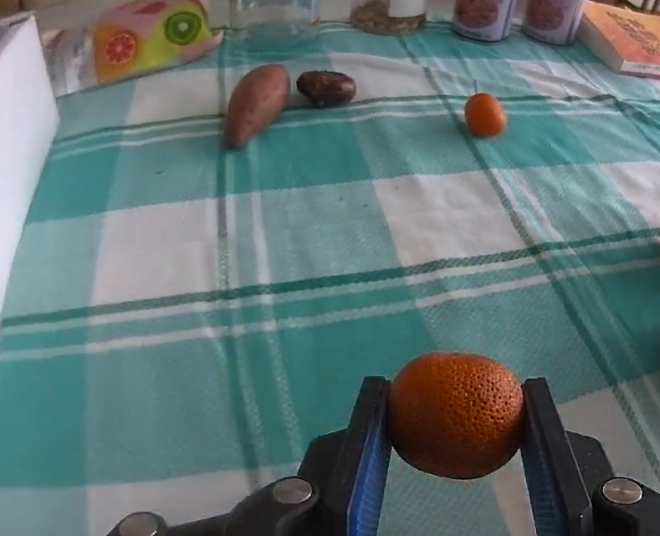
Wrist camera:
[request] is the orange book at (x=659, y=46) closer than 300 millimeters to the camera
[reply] nope
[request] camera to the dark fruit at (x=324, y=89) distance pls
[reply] around 37.2 centimeters
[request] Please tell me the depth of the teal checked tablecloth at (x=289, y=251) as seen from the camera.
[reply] around 29.1 centimeters
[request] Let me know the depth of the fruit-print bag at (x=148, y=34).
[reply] around 41.4 centimeters
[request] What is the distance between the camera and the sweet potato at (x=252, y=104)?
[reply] around 34.6 centimeters
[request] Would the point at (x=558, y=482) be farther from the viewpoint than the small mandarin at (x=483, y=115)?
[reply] nope
